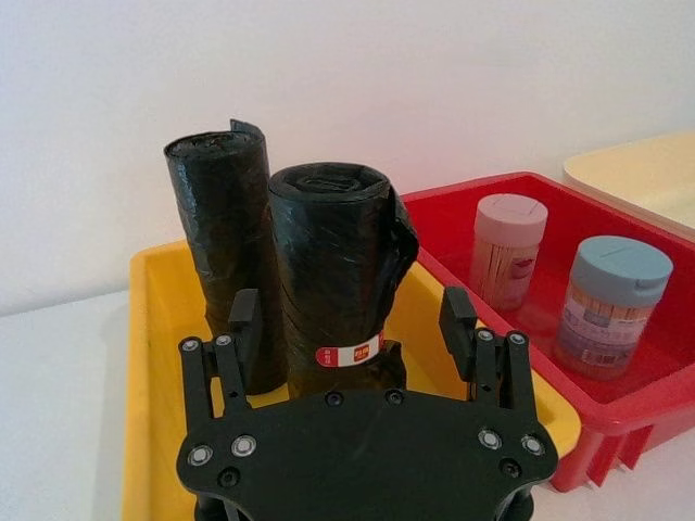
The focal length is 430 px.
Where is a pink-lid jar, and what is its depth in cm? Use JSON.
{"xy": [508, 249], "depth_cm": 31.7}
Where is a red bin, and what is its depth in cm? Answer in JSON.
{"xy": [641, 417], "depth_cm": 18.9}
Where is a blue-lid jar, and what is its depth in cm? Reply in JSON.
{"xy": [614, 303], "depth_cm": 25.4}
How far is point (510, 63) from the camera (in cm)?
44.4
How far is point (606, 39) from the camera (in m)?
0.486
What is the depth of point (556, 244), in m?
0.396
